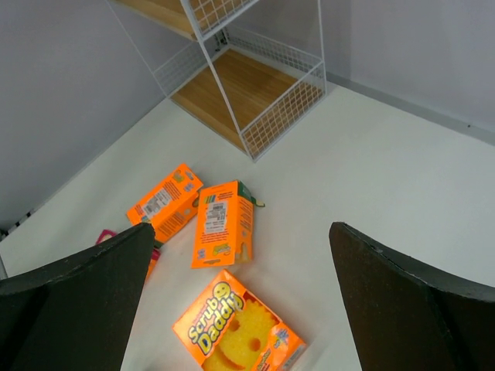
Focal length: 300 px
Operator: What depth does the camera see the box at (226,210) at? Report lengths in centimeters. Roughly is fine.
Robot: 44 cm
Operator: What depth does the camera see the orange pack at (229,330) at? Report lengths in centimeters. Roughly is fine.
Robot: 37 cm
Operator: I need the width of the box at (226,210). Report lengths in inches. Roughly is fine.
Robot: 3 in
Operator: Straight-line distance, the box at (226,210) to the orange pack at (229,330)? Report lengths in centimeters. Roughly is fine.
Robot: 16 cm
